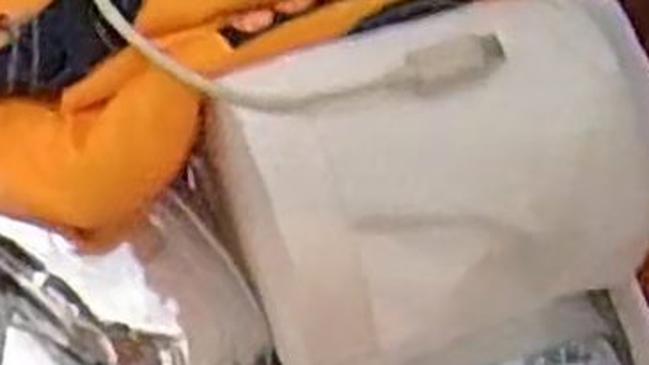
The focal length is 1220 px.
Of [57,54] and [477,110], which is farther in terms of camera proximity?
[57,54]

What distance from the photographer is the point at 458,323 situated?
342 mm

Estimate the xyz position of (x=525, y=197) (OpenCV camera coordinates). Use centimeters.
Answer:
(5.3, 0.4, 32.3)

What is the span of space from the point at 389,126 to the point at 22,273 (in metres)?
0.115

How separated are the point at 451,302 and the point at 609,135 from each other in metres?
0.062

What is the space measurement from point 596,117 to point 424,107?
4.8 centimetres

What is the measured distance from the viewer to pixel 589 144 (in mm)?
330

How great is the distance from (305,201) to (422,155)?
3.3 centimetres

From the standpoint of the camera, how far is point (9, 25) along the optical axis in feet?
1.267

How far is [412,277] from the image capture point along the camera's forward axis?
0.325m

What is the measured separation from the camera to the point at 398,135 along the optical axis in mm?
322

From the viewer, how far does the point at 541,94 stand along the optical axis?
1.092ft

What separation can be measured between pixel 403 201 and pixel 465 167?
19mm

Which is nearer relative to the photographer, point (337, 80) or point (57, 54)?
point (337, 80)

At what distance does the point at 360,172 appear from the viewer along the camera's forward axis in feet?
1.049

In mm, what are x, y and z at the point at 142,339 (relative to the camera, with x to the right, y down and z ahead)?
(-51, 44, 342)

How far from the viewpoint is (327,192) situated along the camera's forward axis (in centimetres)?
31.9

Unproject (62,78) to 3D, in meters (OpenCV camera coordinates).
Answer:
(-0.078, -0.031, 0.362)

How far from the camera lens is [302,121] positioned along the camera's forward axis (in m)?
0.324

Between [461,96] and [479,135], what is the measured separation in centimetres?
1.2

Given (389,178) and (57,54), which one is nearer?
(389,178)
